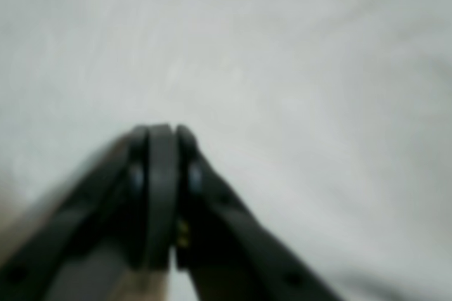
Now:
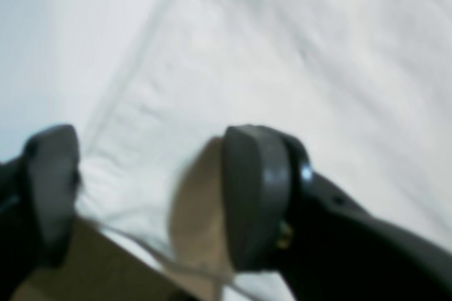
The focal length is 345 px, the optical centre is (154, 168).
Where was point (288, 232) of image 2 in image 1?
on the gripper
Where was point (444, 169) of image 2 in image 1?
out of view
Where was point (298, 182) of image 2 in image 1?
on the gripper
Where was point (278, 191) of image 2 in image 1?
moved
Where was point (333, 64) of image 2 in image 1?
out of view
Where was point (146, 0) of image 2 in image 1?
out of view
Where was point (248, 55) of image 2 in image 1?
out of view
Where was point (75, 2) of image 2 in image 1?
out of view
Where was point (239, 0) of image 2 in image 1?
out of view
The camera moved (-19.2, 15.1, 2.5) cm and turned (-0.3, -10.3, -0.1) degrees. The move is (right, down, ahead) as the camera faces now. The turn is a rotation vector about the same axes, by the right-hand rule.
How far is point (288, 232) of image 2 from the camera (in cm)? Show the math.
In image 1: it moves with the camera, so can't triangulate
Estimated depth ≈ 8.3 cm
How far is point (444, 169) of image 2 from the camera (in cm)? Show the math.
In image 1: out of view, so can't triangulate
Estimated depth ≈ 11.4 cm
